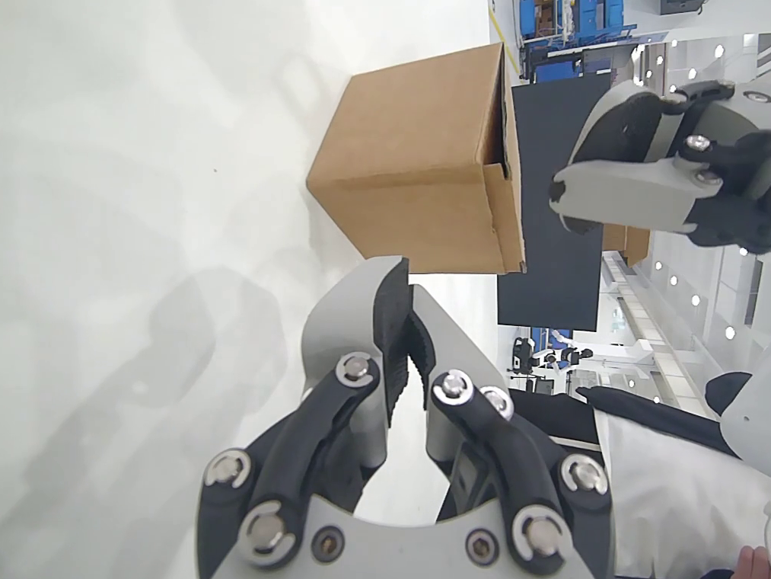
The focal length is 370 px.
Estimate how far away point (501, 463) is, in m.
0.068
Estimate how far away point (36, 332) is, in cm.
8.2
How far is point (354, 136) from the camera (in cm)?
17.5
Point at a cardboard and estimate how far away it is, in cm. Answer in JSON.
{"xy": [415, 170], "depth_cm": 15.0}
